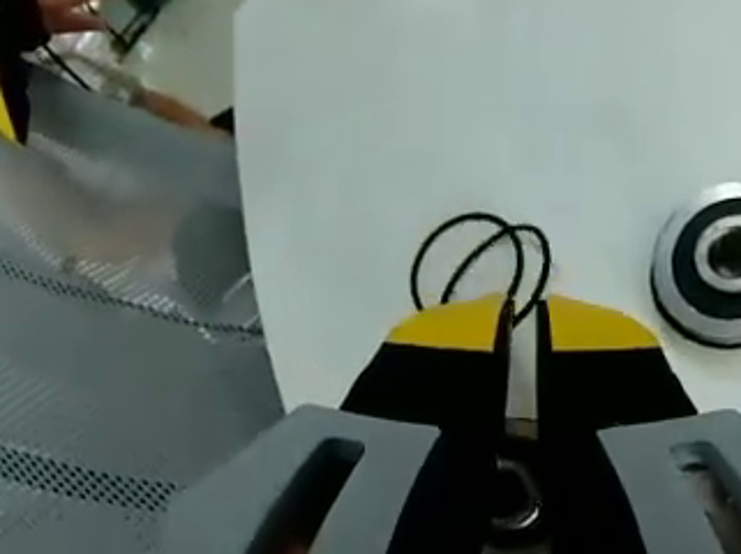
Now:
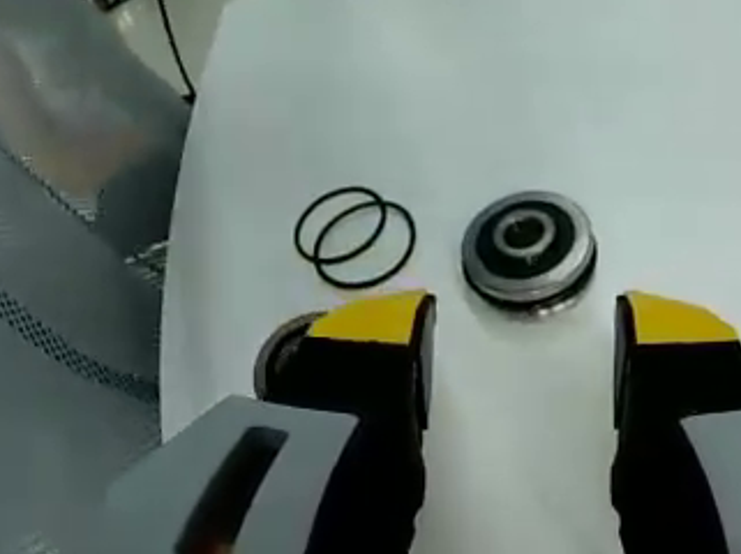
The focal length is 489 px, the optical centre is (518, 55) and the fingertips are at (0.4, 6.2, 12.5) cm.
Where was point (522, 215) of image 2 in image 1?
[726, 225]
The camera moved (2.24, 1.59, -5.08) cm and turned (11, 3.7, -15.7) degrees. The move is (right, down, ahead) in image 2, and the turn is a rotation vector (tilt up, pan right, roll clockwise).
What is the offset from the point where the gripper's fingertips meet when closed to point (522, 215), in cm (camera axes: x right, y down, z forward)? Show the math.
Match in image 1: (726, 225)
Lens distortion: large, but it has little effect on this depth
With the camera's turn undone = (726, 225) rotated by (-11, -3.7, 15.7) degrees = (638, 385)
Disparity in y = 385 − 215 = 170 px
Pixels from centre = 385 − 55 = 330 px
Depth = (focal length × move down − pixels from centre × move ahead) / disparity = (489 × 1.59 − 330 × (-5.08)) / 170 = (777.51 − (-1676.4)) / 170 = 2453.91 / 170 = 14.4 cm
Right of the camera ≈ 0.1 cm
Down from the camera ≈ 4.9 cm
Offset = (right, down, depth) − fingertips = (0.1, 4.9, 14.4) − (0.4, 6.2, 12.5) = (-0.3, -1.3, 1.9) cm
Between the fingers? no
